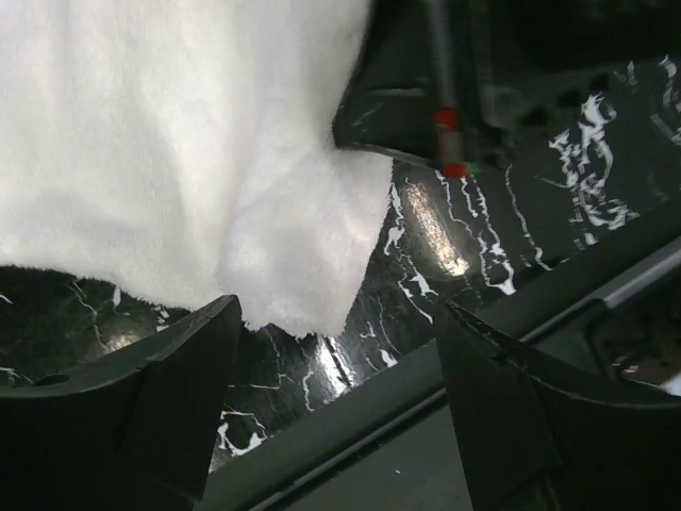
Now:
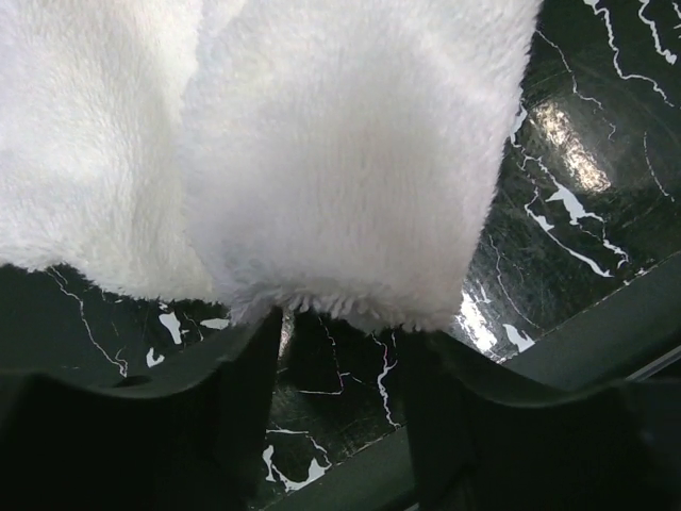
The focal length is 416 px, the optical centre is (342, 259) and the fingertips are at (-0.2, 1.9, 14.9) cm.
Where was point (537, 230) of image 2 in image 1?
[404, 296]
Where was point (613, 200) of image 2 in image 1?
[443, 284]
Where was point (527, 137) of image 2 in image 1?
[403, 243]
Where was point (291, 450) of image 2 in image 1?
[239, 427]
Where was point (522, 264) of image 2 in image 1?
[394, 315]
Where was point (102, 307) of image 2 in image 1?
[112, 317]
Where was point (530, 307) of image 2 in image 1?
[396, 340]
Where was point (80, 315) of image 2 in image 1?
[91, 320]
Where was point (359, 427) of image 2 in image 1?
[288, 411]
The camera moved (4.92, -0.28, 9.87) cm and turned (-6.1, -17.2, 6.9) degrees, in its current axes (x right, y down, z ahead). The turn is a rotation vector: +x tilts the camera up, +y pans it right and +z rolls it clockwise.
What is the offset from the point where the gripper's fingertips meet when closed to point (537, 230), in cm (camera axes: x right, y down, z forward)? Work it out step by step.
Same point in image 1: (404, 296)
Lens distortion: small
Without the rotation = (404, 296) rotated by (6.1, 17.2, -6.9) degrees = (543, 236)
Disparity in x = 543 - 537 = 6 px, too small to triangulate
Depth by eye: about 16.4 cm
Right of the camera = (x - centre x) * depth / focal length = (537 - 342) * 16.4 / 416 = 7.7 cm
Down from the camera = (y - centre y) * depth / focal length = (230 - 259) * 16.4 / 416 = -1.1 cm
Offset = (right, down, depth) - fingertips = (7.7, -1.1, 16.4) - (-0.2, 1.9, 14.9) = (7.9, -3.0, 1.5) cm
Between the fingers? no
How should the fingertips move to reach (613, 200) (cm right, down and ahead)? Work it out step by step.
Same point in image 1: (443, 284)
Lens distortion: small, but the shift is too small to rely on once the turn is undone
Depth by eye: about 16.1 cm
Right of the camera = (x - centre x) * depth / focal length = (613 - 342) * 16.1 / 416 = 10.5 cm
Down from the camera = (y - centre y) * depth / focal length = (200 - 259) * 16.1 / 416 = -2.3 cm
Offset = (right, down, depth) - fingertips = (10.5, -2.3, 16.1) - (-0.2, 1.9, 14.9) = (10.7, -4.2, 1.2) cm
Between the fingers? no
